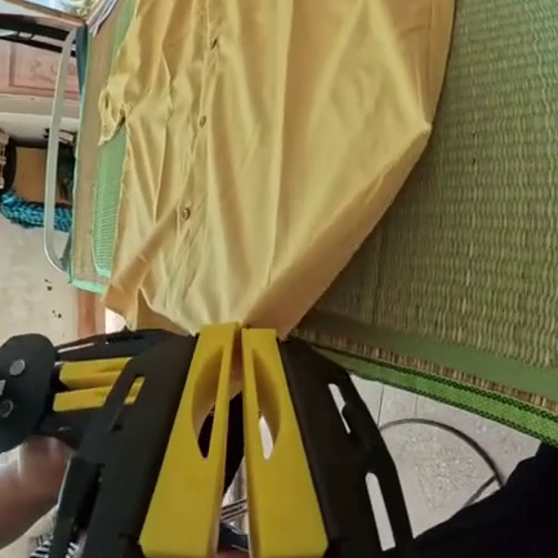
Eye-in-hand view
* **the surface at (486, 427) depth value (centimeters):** 62.0
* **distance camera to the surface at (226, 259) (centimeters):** 31.2
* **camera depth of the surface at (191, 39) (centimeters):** 40.3
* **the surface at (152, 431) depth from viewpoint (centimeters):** 7.2
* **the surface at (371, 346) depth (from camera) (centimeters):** 21.5
